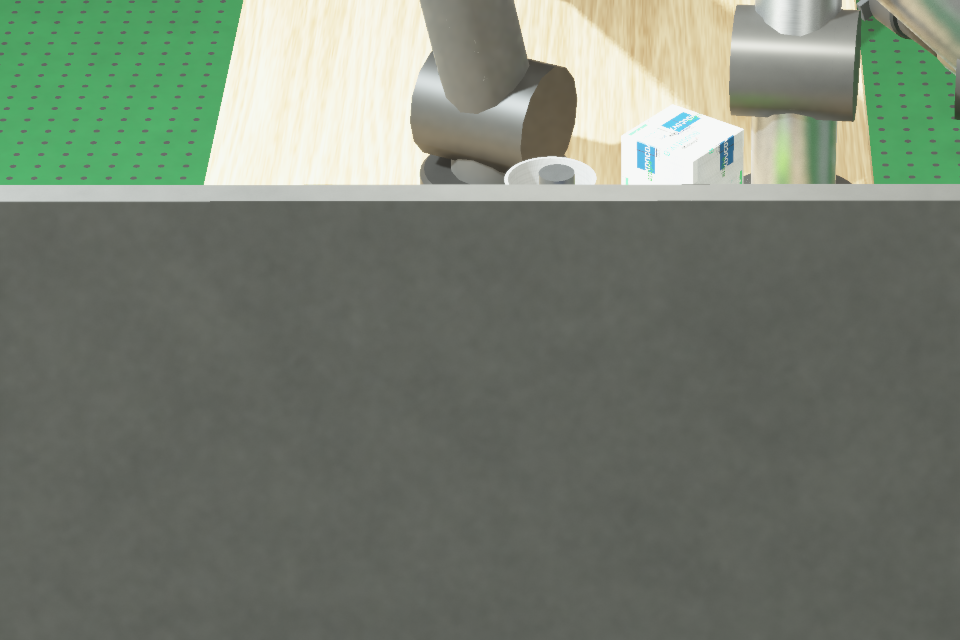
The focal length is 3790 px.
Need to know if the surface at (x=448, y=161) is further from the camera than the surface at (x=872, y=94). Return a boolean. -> false
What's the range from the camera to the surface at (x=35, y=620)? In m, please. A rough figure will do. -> 2.4 m
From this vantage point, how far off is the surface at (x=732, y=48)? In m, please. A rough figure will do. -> 3.2 m
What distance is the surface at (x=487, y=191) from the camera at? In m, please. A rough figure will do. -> 2.2 m
